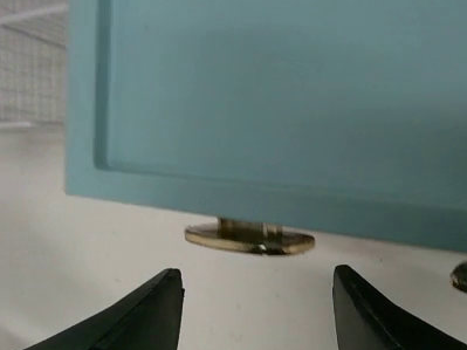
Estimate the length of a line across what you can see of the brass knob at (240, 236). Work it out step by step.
Real size ≈ 3.9 cm
Opposite edges: (185, 230), (314, 245)
Size in pixels = sqrt((314 - 185)^2 + (245 - 230)^2) = 130 px
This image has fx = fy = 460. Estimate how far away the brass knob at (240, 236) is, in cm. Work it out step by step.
Depth = focal length * real size / size in pixels = 460 * 3.9 / 130 = 13.8 cm
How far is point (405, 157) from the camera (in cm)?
8.1
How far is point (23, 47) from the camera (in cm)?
31.5
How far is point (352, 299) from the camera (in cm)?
11.2
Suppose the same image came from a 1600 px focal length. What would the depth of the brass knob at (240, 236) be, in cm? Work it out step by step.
Depth = focal length * real size / size in pixels = 1600 * 3.9 / 130 = 48.0 cm
